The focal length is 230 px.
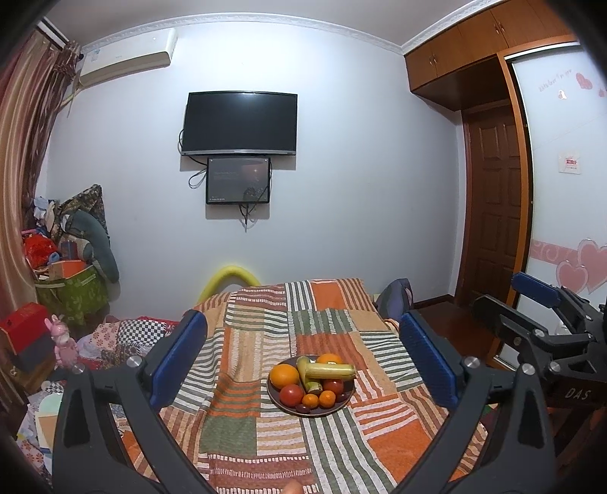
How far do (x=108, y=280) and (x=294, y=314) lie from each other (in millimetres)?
1401

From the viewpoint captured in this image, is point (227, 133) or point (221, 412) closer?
point (221, 412)

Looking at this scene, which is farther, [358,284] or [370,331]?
[358,284]

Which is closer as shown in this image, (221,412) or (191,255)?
(221,412)

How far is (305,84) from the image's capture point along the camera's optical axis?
1.384m

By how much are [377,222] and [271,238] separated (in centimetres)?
81.1

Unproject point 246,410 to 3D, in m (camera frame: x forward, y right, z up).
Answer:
(0.379, -0.118, -0.335)

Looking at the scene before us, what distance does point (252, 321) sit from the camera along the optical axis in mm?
678

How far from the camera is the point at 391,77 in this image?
1.535m

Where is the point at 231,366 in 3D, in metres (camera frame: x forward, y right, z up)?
(0.489, -0.174, -0.291)

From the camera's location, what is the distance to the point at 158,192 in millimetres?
1266

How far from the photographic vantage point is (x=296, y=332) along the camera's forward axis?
26.55 inches

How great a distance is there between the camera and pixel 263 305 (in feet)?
2.465

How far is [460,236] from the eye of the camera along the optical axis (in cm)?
198.3

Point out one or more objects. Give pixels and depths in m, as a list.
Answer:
- striped patchwork blanket [258,426]: 0.341 m
- dark round plate [343,405]: 0.390 m
- red tomato [291,395]: 0.392 m
- big orange [285,376]: 0.442 m

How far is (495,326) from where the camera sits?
3.47 inches

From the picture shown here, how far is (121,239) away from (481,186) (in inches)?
117.77

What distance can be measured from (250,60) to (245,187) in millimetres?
970
